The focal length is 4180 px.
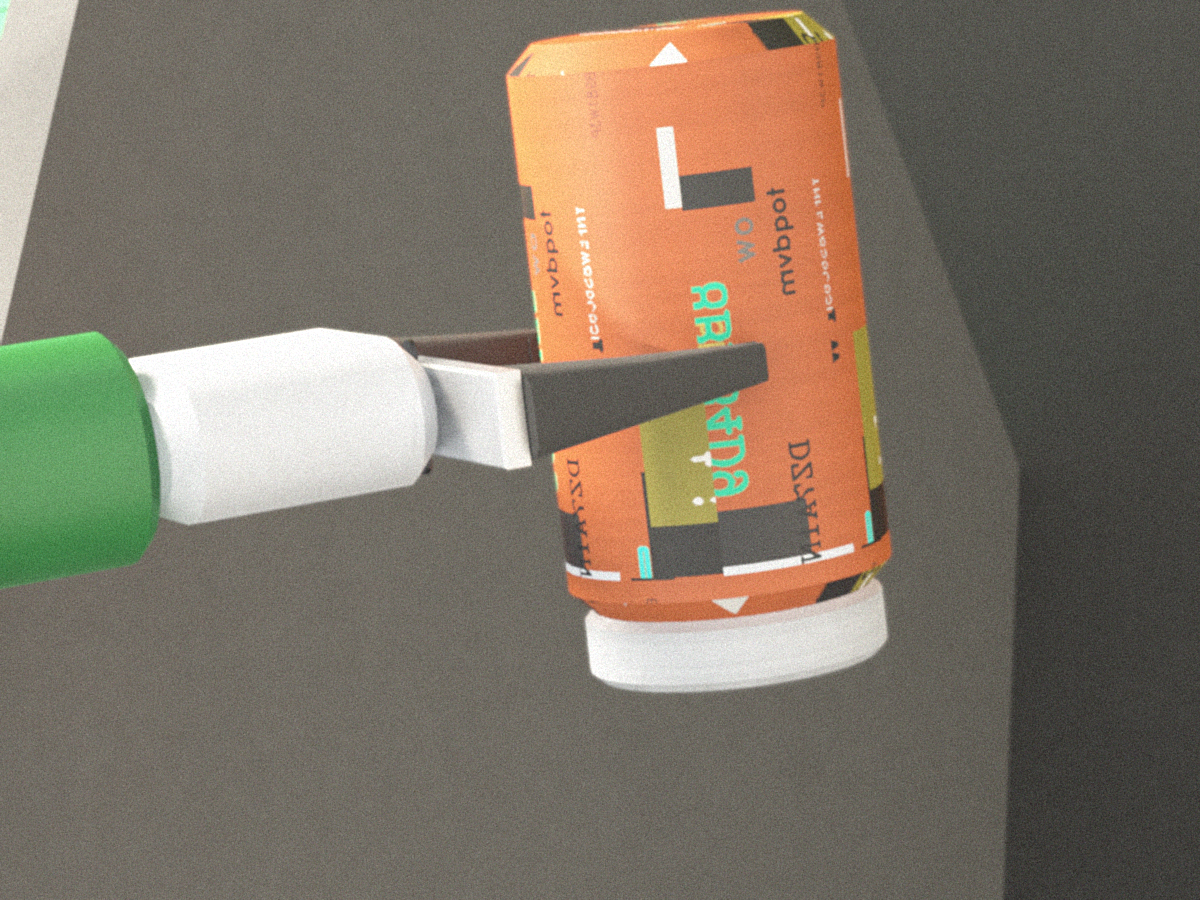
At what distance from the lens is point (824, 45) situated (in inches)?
34.39

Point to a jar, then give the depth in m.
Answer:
(696, 250), 0.858 m

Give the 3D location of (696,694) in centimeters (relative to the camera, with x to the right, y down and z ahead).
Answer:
(3.5, 9.0, 153.1)

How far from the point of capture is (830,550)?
87.4 centimetres

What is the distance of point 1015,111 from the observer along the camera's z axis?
2.295 m

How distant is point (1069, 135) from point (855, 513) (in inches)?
55.90

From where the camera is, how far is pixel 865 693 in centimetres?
177.7

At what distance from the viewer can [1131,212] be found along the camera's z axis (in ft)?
7.303

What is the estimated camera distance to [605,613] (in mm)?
888

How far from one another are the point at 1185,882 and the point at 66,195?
1.043m

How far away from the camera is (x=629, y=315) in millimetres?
864

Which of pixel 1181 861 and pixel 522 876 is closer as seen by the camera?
pixel 522 876

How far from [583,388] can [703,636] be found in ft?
0.259

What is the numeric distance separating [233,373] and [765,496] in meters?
0.117

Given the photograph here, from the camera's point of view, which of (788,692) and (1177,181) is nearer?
(788,692)

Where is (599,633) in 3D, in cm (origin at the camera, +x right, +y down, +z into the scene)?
(0.0, 3.9, 89.1)

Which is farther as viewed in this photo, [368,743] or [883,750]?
[883,750]

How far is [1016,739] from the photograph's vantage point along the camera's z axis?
2044mm
